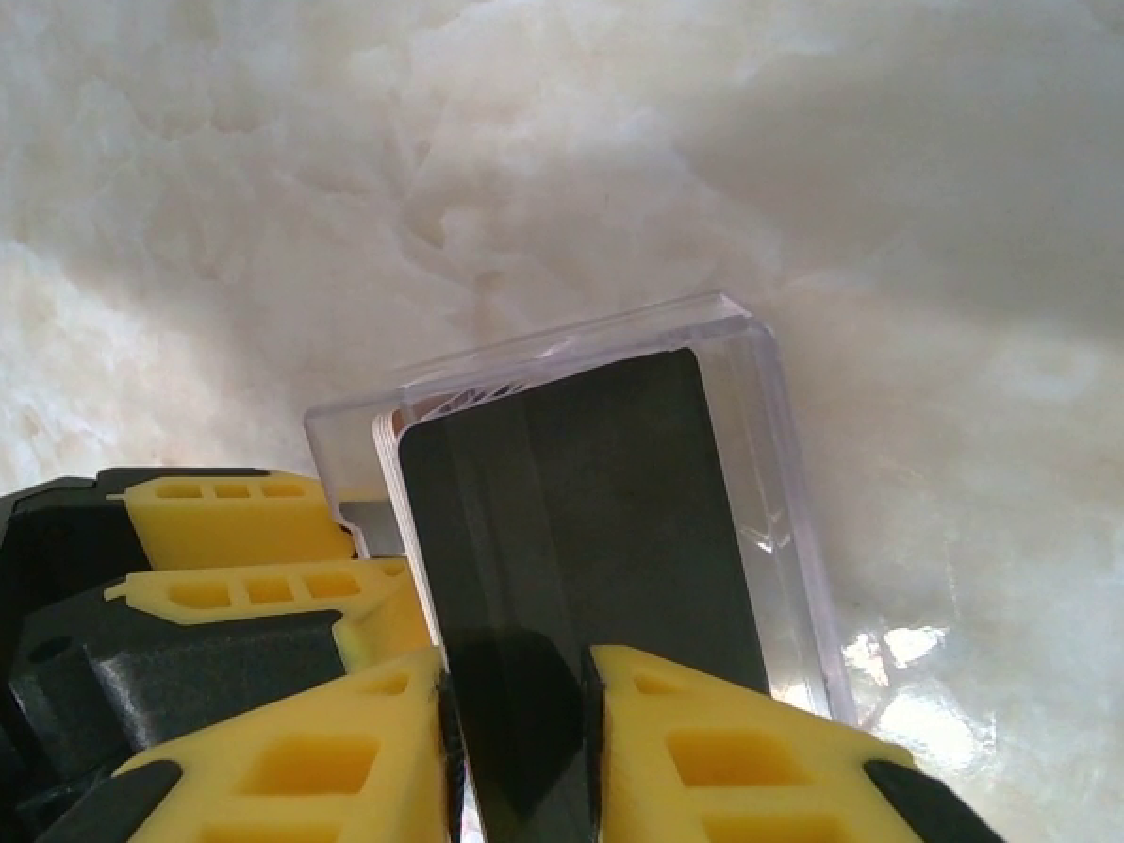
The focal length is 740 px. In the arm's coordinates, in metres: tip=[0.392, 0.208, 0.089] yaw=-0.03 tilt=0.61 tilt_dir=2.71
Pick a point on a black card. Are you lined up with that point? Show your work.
Black card: at (578, 508)
Spot straight below the gripper: (525, 682)
Gap right in the image ≈ -0.001 m
Gap up in the image ≈ 0.018 m
Image right, in the arm's axes = (cos(yaw), sin(yaw)) = (cos(-0.03), sin(-0.03)) = (1.000, -0.030)
Image up, in the arm's axes = (-sin(yaw), cos(yaw)) = (0.030, 1.000)
Move = gap right × image right + gap up × image up = -0.001 × (1.000, -0.030) + 0.018 × (0.030, 1.000) = (0.000, 0.018) m
Goal = tip + move = (0.392, 0.208) + (0.000, 0.018) = (0.392, 0.226) m
Distance to move = √(0.000² + 0.018²) = 0.018 m
Lined up (within 0.02 m)? 0.018 < 0.02, so yes
